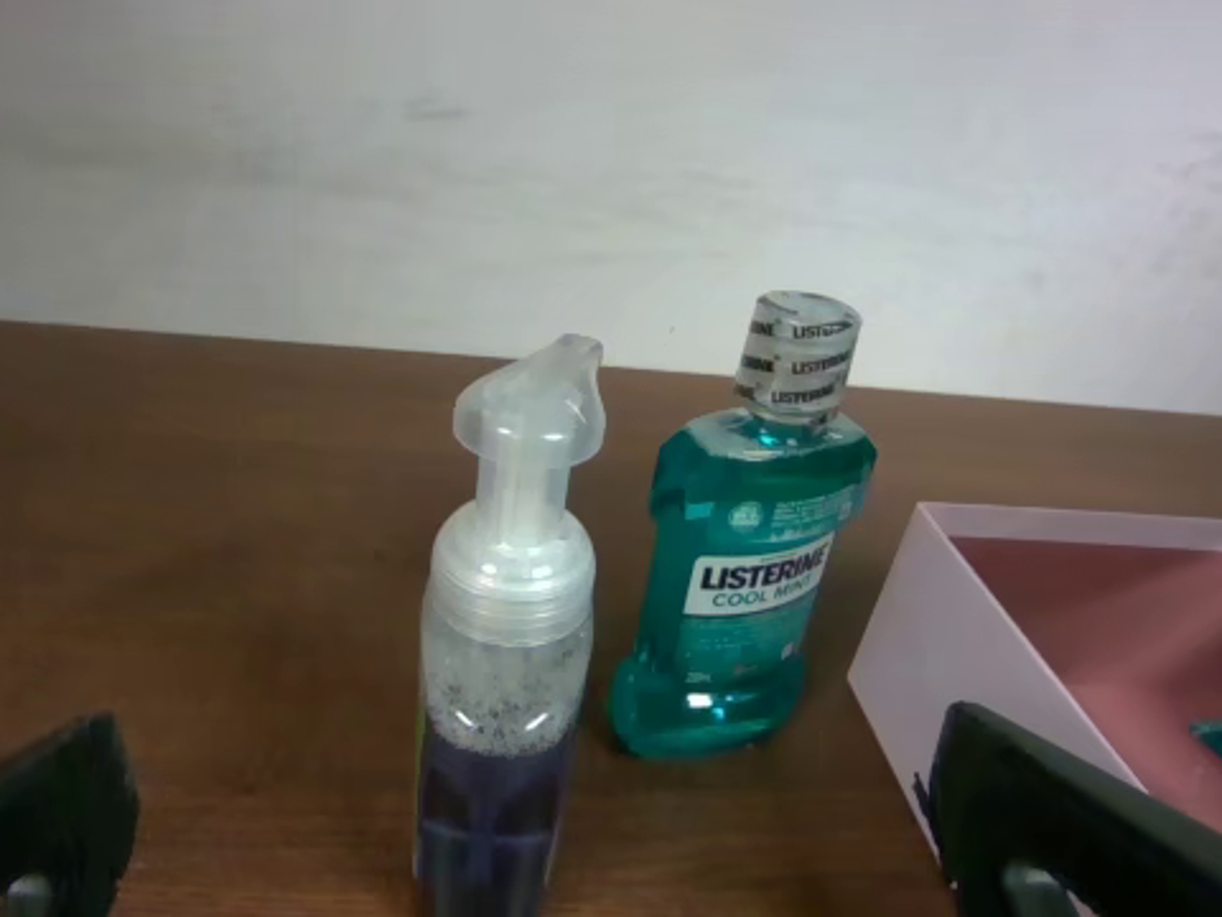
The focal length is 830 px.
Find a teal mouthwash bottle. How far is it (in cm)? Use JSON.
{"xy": [767, 462], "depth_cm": 24.6}
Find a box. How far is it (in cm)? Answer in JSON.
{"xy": [1106, 622], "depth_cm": 34.2}
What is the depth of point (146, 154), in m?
0.546
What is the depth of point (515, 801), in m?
0.213
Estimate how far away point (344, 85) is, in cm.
53.0
